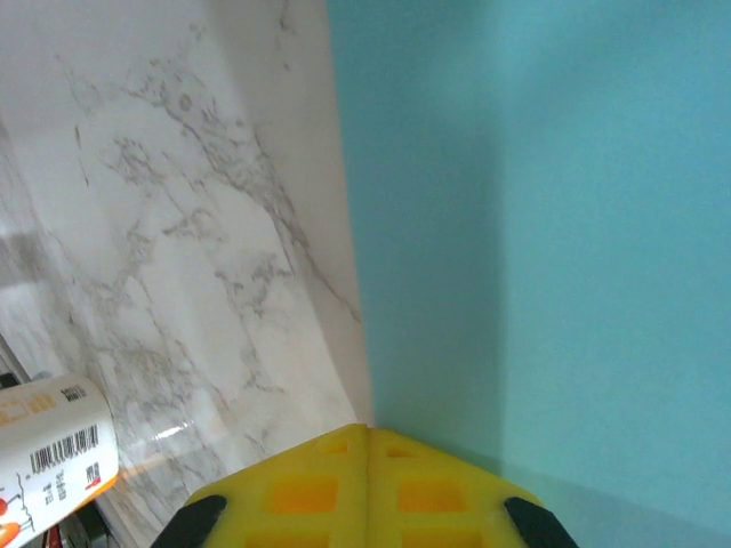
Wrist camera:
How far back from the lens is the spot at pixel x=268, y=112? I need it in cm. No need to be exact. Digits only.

9

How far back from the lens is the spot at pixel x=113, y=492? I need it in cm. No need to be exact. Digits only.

25

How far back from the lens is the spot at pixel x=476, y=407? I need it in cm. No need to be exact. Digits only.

8

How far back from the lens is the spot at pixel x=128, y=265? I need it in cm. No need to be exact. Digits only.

16

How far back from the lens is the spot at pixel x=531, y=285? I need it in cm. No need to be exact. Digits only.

6

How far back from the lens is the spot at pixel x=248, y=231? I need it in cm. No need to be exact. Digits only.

11

